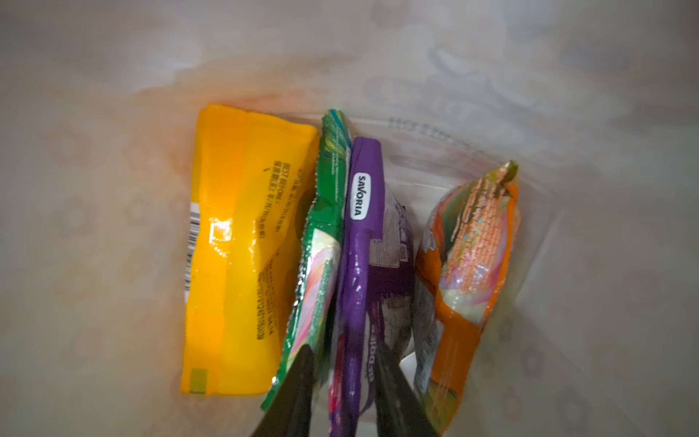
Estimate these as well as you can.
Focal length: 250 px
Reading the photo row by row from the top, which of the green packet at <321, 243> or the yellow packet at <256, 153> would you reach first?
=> The yellow packet.
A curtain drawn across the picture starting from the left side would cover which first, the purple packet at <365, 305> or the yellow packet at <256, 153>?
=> The yellow packet.
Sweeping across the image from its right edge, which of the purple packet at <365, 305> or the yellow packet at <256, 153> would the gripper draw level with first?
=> The purple packet.
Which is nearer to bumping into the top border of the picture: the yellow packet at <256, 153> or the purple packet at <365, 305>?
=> The yellow packet.
